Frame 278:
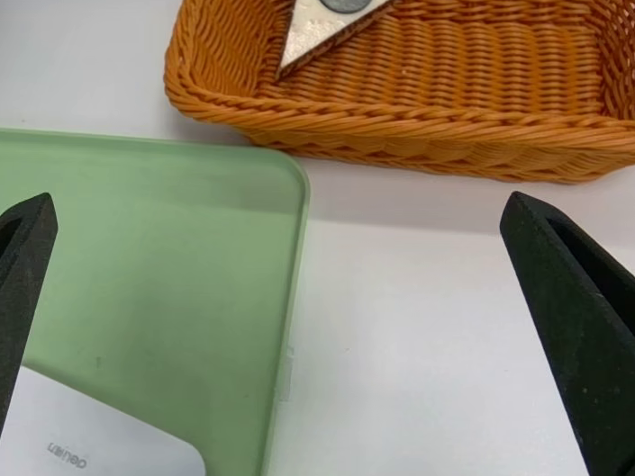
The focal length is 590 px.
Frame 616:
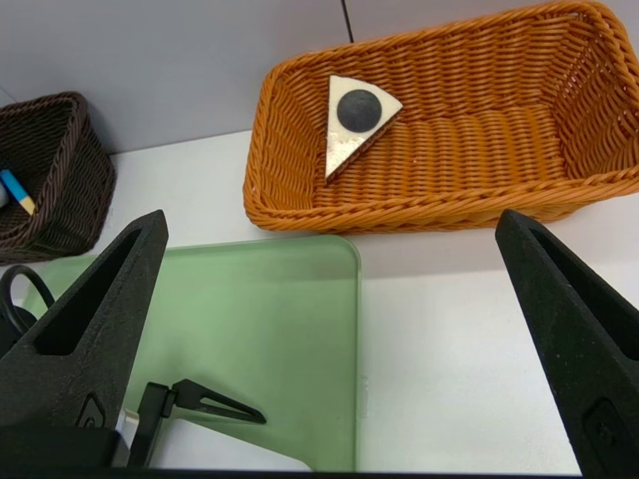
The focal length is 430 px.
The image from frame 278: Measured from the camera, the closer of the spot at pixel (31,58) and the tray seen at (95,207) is the tray seen at (95,207).
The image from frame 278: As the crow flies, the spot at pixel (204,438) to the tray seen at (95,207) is 0.172m.
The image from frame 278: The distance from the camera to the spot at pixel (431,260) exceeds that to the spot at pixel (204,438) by 0.055m.
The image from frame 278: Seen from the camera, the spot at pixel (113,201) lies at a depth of 0.381m.
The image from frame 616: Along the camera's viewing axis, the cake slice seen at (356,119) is 0.395m out.
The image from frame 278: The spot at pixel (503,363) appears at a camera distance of 0.336m.
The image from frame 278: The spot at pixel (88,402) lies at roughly 0.288m from the camera.
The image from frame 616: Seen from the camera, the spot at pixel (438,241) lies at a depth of 0.389m.
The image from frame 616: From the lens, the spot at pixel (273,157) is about 0.394m away.
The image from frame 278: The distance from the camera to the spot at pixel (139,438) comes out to 0.281m.
